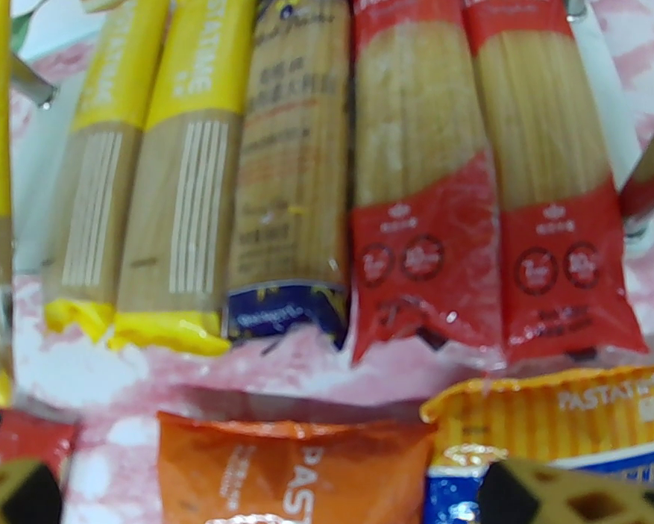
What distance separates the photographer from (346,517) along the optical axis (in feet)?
0.82

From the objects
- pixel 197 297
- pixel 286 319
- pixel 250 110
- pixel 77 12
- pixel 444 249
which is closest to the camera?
pixel 444 249

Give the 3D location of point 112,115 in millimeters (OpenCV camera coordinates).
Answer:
(-148, -103, 314)

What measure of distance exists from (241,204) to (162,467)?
0.590 ft

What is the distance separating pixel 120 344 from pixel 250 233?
116 millimetres

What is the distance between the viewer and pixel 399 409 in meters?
0.31

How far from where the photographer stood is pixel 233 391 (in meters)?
0.34

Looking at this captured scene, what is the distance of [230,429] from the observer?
303mm

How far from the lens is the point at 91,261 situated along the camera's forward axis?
28.2 cm

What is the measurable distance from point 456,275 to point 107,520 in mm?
333

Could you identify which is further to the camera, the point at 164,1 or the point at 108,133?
the point at 164,1

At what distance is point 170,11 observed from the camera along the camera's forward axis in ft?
1.19

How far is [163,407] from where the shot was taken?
0.35 metres

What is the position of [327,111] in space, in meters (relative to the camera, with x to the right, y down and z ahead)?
(0.001, -0.082, 0.266)

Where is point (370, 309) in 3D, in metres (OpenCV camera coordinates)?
(0.021, 0.022, 0.232)

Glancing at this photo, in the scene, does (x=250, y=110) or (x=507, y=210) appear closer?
(x=507, y=210)

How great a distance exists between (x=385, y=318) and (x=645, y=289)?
200mm

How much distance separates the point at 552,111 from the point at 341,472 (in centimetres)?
22.5

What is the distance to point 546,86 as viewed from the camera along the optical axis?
237 millimetres

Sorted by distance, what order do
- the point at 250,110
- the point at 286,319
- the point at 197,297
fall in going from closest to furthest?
the point at 286,319, the point at 197,297, the point at 250,110

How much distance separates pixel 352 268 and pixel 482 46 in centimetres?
15.0

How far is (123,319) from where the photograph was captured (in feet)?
0.91

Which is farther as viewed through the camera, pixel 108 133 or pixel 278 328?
pixel 108 133
